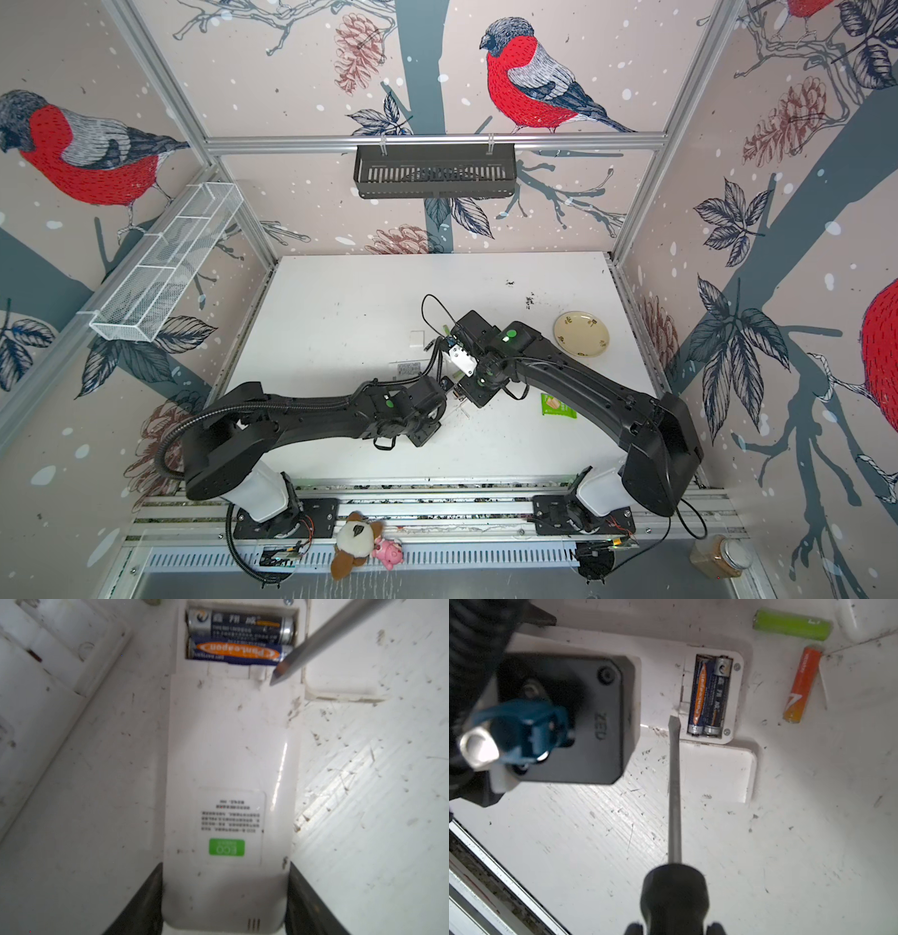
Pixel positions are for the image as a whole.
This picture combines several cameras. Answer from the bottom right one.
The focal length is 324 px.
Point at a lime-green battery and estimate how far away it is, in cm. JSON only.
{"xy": [792, 624], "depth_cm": 18.8}
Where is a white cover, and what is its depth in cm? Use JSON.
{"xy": [716, 772], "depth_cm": 21.6}
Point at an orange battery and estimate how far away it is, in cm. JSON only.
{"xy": [803, 685], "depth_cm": 19.4}
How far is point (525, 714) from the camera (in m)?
0.067
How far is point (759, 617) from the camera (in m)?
0.189
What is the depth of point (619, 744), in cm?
8.3
